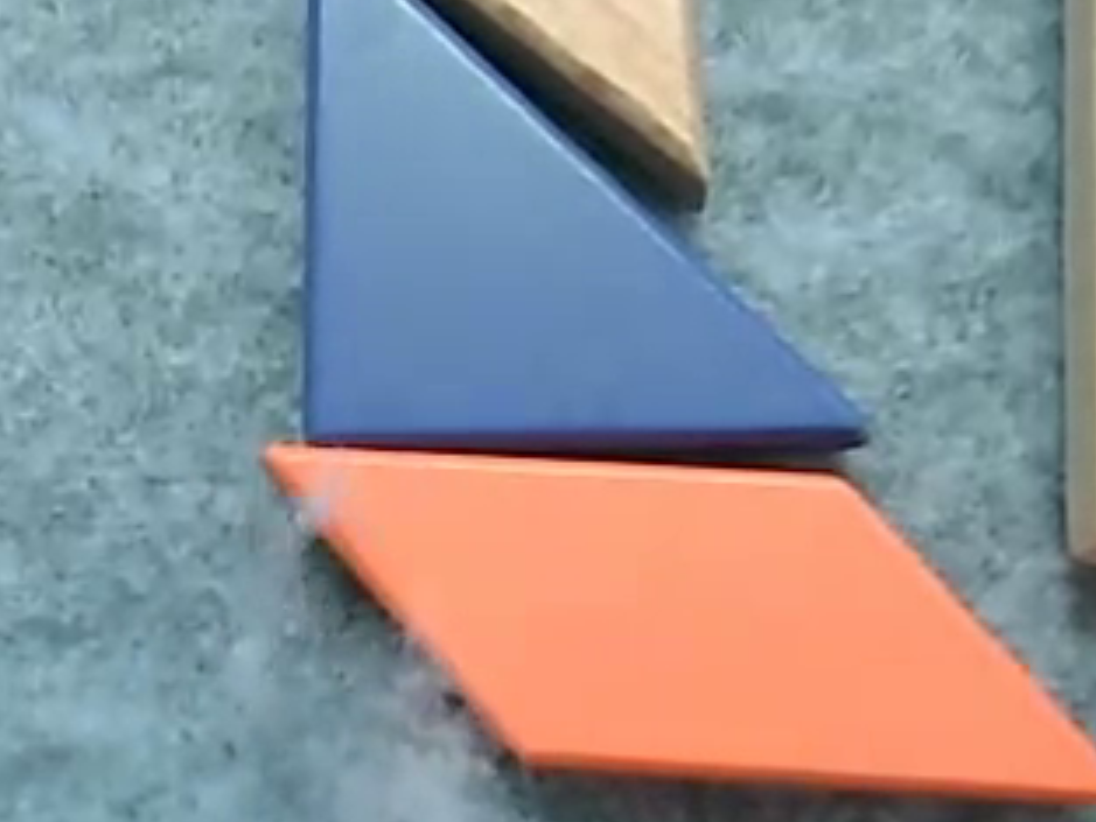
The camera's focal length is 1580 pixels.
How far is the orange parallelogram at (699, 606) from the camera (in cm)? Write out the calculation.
True size ~ 2.5 cm
Edge pixels: (687, 779), (709, 468)
Size in pixels = sqrt((709 - 687)**2 + (779 - 468)**2) = 312 px
Distance = focal length * true size / size in pixels = 1580 * 2.5 / 312 = 12.7 cm
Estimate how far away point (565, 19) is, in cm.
13.2
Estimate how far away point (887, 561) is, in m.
0.12
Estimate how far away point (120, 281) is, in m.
0.14
